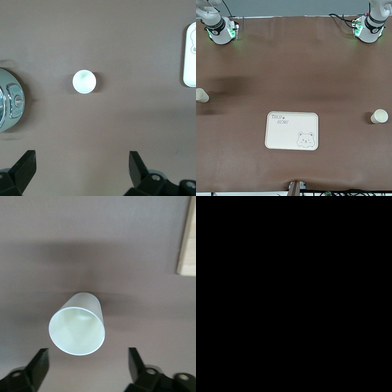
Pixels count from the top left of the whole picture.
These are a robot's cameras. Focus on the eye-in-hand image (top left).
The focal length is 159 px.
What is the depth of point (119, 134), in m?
0.620
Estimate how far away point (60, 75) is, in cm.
60.4
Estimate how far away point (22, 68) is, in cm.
61.1
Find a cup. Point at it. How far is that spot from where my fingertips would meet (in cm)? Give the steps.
Where the fingertips would meet: at (82, 159), depth ≈ 16.4 cm
Cup: at (83, 81), depth ≈ 53.1 cm
Ahead = object depth − fingertip depth = 53.1 − 16.4 = 36.7 cm
Right of the fingertips ≈ -1.8 cm
Down from the fingertips ≈ -12.5 cm
Total distance = √(ahead² + right² + down²) = √(36.7² + (-1.8)² + (-12.5)²) = 38.8 cm
